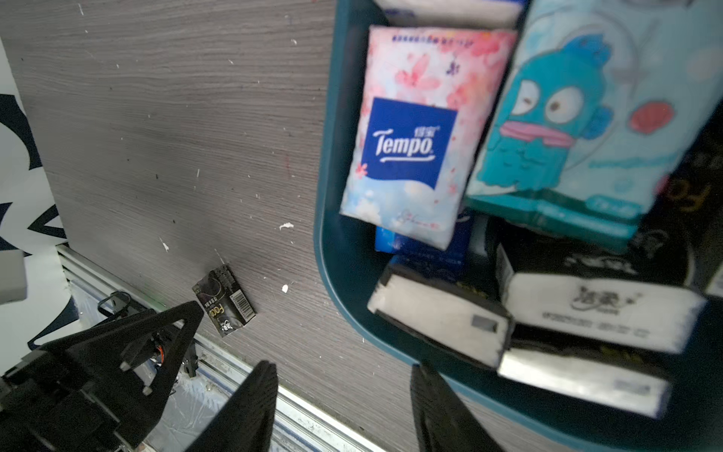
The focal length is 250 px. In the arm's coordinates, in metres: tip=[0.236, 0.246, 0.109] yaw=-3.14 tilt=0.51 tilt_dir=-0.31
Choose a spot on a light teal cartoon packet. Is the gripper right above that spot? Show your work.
Light teal cartoon packet: at (578, 129)
Where the gripper would land: (380, 323)
Error right in the picture ≈ 0.057 m
Error up in the picture ≈ 0.081 m
Picture right, in the arm's axes = (cos(yaw), sin(yaw)) = (cos(-3.14), sin(-3.14)) = (-1.000, -0.002)
Picture up, in the arm's axes = (-sin(yaw), cos(yaw)) = (0.002, -1.000)
Move = error right × picture right + error up × picture up = 0.057 × (-1.000, -0.002) + 0.081 × (0.002, -1.000) = (-0.057, -0.081) m
Goal = tip + move = (0.236, 0.246) + (-0.057, -0.081) = (0.179, 0.165) m
Length of the move = √((-0.057)² + (-0.081)²) = 0.099 m
Lined up (within 0.02 m)? 0.099 ≥ 0.02, so no
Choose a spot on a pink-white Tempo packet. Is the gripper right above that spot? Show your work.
Pink-white Tempo packet: at (406, 136)
Where the gripper would land: (380, 323)
Error right in the picture ≈ 0.004 m
Error up in the picture ≈ 0.079 m
Picture right, in the arm's axes = (cos(yaw), sin(yaw)) = (cos(-3.14), sin(-3.14)) = (-1.000, -0.002)
Picture up, in the arm's axes = (-sin(yaw), cos(yaw)) = (0.002, -1.000)
Move = error right × picture right + error up × picture up = 0.004 × (-1.000, -0.002) + 0.079 × (0.002, -1.000) = (-0.004, -0.079) m
Goal = tip + move = (0.236, 0.246) + (-0.004, -0.079) = (0.232, 0.167) m
Length of the move = √((-0.004)² + (-0.079)²) = 0.079 m
Lined up (within 0.02 m)? 0.079 ≥ 0.02, so no
